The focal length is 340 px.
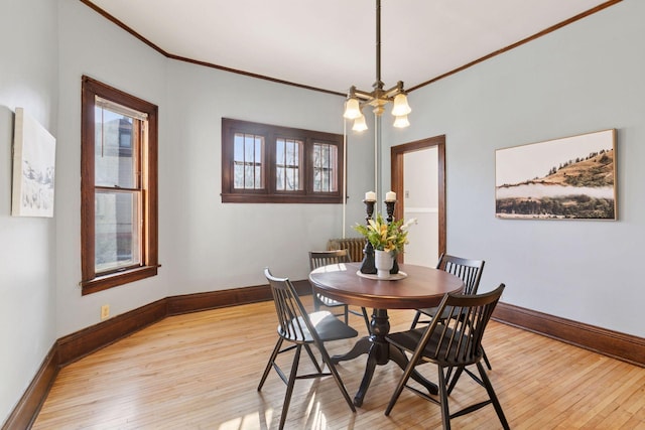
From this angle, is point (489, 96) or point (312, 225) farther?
point (312, 225)

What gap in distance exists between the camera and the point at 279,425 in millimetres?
1899

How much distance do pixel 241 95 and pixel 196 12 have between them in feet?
4.38

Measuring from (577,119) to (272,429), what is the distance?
140 inches

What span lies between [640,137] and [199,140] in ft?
14.0

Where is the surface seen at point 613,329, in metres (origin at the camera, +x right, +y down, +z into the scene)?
(2.47, 0.98, 2.86)

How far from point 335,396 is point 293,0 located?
121 inches

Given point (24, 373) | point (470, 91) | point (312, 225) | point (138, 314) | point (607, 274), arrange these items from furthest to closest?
1. point (312, 225)
2. point (470, 91)
3. point (138, 314)
4. point (607, 274)
5. point (24, 373)

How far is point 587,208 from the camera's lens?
9.83 feet

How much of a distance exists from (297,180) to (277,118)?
0.89m

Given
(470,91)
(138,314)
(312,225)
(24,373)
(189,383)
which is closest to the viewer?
(24,373)

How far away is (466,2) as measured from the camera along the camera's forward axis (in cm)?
282

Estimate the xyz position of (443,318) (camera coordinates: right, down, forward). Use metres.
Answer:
(0.87, 0.74, 2.40)

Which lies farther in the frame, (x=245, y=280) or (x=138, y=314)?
(x=245, y=280)

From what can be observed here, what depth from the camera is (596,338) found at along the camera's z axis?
2941 mm

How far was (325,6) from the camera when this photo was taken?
113 inches

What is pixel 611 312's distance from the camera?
288 cm

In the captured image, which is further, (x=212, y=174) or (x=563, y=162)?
(x=212, y=174)

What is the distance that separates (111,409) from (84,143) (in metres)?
2.10

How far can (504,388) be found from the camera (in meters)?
2.35

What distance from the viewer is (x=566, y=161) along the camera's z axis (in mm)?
3127

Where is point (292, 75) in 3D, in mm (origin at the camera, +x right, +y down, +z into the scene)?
(-384, -1811, 4348)

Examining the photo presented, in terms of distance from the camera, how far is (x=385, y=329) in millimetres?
2391
